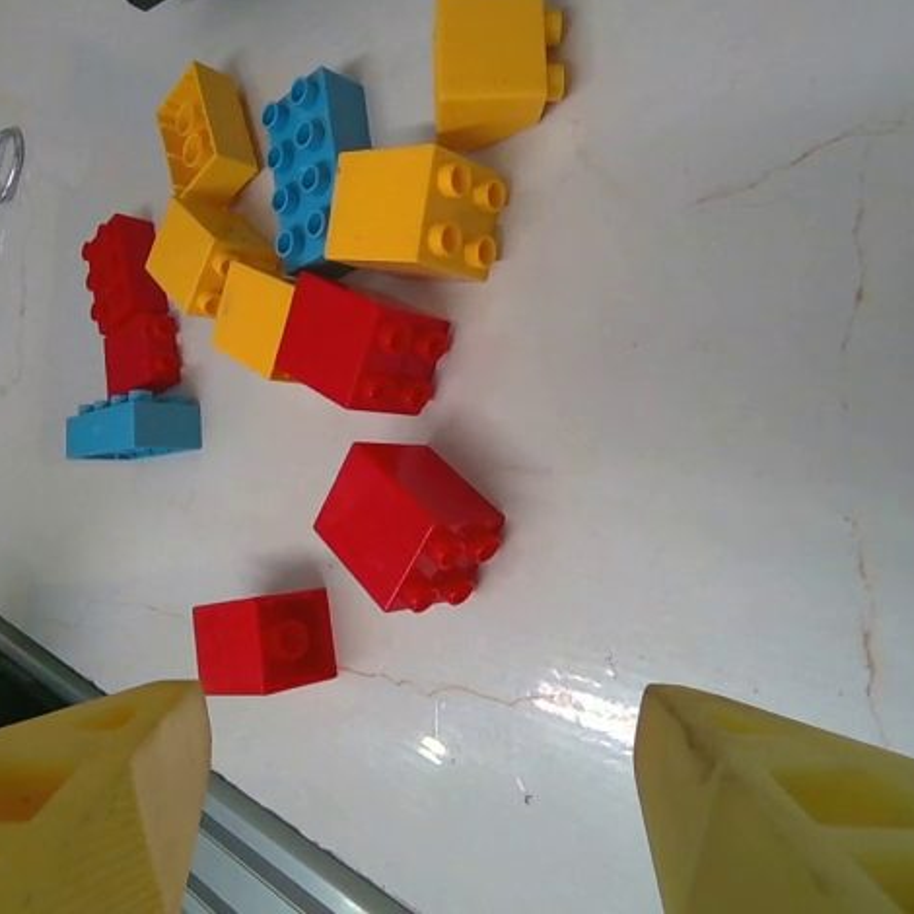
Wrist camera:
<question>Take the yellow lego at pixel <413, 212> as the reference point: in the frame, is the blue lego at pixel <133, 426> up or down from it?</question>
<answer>down</answer>
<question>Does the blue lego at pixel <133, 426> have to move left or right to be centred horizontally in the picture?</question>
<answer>right</answer>
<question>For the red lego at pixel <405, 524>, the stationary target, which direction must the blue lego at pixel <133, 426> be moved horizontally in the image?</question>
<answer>right</answer>
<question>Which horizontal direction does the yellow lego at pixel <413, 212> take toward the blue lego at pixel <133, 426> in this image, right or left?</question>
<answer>left</answer>
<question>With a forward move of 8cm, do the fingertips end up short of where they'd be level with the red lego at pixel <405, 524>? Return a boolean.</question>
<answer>True</answer>
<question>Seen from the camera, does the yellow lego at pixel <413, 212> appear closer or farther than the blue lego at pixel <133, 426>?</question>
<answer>closer</answer>
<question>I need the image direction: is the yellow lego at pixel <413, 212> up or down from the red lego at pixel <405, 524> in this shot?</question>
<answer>up</answer>
